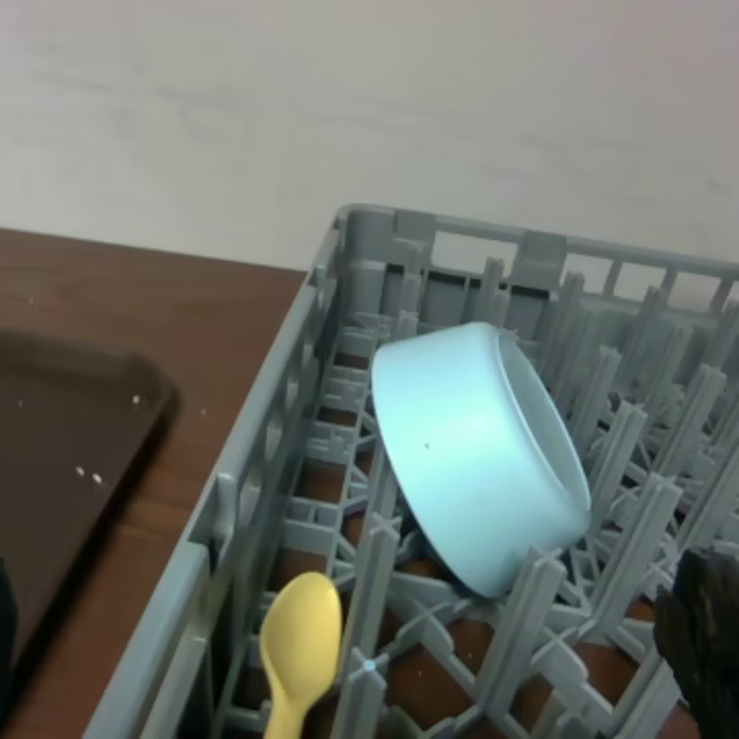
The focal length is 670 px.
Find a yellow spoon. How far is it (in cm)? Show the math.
Location: (300, 625)
Endpoints: (261, 655), (339, 655)
Size in pixels = 339 - 261 = 78 px
Real size ≈ 3.0 cm
Depth = focal length · real size / size in pixels = 670 · 3.0 / 78 = 25.8 cm
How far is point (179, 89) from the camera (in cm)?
55.0
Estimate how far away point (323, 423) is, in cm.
39.0
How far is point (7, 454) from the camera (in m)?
0.357
